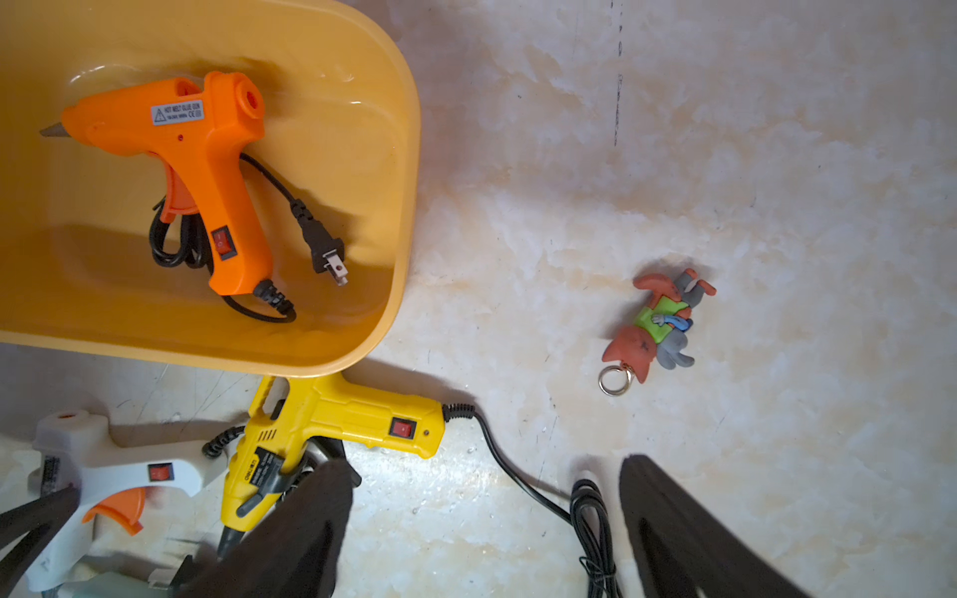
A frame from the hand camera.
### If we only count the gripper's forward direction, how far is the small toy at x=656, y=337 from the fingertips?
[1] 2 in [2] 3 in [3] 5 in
3

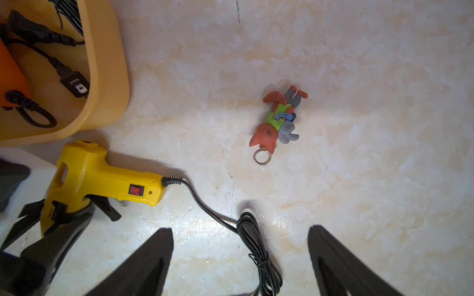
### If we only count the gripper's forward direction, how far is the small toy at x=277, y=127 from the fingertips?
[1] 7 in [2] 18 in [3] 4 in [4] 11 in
3

